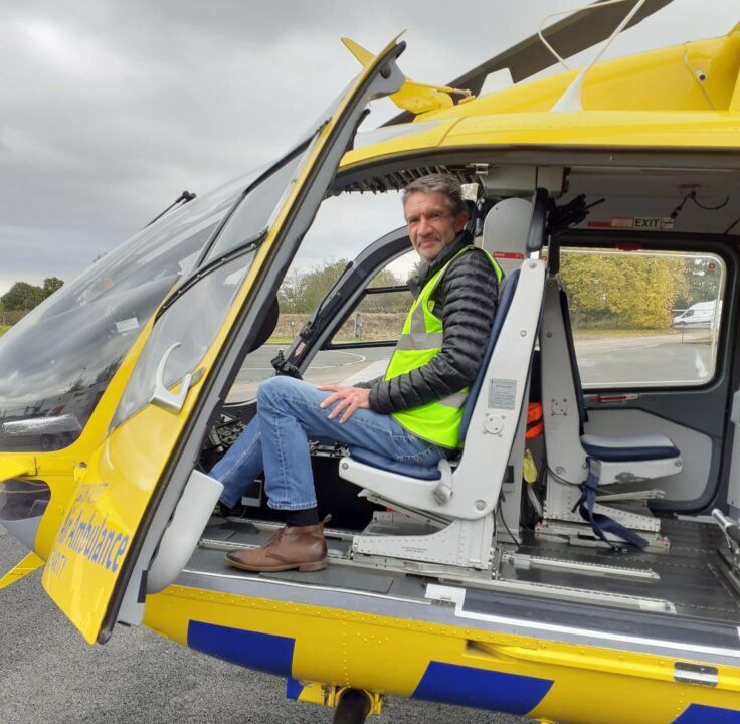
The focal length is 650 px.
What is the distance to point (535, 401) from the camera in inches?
124

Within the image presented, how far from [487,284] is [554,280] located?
930 millimetres

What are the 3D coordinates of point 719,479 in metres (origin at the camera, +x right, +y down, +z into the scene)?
(1.84, 0.62, 3.41)

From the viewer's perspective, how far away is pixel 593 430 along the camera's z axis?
143 inches

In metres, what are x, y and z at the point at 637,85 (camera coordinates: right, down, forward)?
(1.09, -1.13, 2.65)

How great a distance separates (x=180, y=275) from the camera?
2.38 meters

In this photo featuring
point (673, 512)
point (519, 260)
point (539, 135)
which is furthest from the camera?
point (673, 512)

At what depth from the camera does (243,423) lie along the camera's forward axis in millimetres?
3457

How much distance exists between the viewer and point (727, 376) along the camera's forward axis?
11.5 ft

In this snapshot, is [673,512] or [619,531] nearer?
[619,531]

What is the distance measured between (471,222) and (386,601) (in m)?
1.71

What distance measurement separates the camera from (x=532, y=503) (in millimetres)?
2926

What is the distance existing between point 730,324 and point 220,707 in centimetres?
314

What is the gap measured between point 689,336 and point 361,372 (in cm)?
178

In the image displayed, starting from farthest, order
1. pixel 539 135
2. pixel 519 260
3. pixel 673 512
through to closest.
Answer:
pixel 673 512 → pixel 519 260 → pixel 539 135

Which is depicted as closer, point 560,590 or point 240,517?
point 560,590

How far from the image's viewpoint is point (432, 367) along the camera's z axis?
2.12 meters

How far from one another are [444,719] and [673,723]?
3.55 feet

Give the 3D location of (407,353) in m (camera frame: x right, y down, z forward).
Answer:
(0.13, -0.03, 2.26)

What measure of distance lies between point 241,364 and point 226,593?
77 cm

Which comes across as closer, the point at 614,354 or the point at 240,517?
the point at 240,517

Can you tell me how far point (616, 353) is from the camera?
11.5 feet

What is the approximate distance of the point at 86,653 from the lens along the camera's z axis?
10.2 ft
